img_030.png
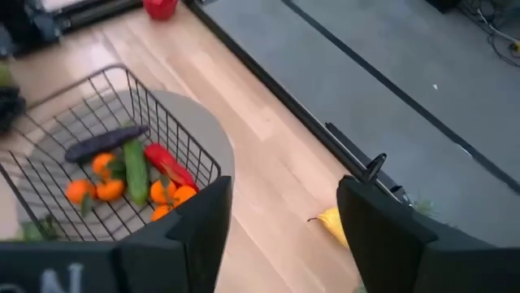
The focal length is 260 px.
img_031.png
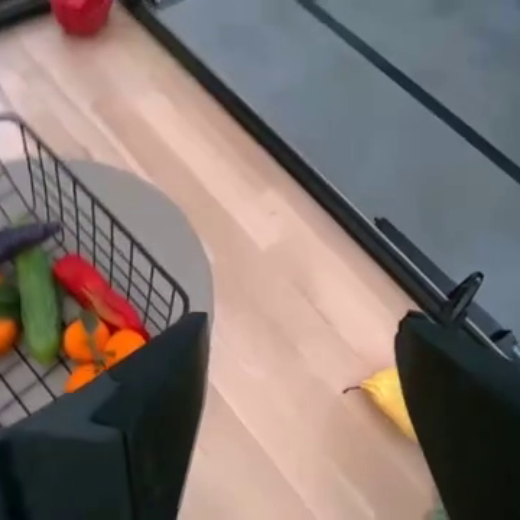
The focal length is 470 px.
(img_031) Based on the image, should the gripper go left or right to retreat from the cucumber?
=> right
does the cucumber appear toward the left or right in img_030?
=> left
